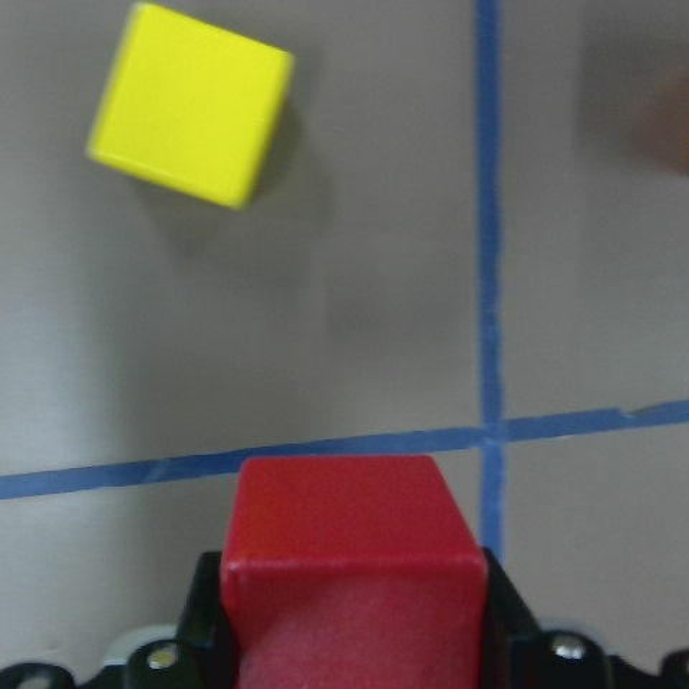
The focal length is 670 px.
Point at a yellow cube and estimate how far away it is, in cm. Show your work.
Pixel: (195, 92)
Endpoints: (110, 78), (272, 132)
Size in pixels = √((272 − 110)² + (132 − 78)²) = 171 px
True size ≈ 5.3 cm
Distance = focal length × true size ÷ size in pixels = 670 × 5.3 ÷ 171 = 20.8 cm
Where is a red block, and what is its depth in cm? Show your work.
Pixel: (352, 570)
Endpoints: (221, 572), (485, 572)
Size in pixels = 485 − 221 = 264 px
True size ≈ 5.2 cm
Distance = focal length × true size ÷ size in pixels = 670 × 5.2 ÷ 264 = 13.2 cm
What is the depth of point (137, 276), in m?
0.264
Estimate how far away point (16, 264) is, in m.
0.262
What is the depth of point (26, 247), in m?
0.261
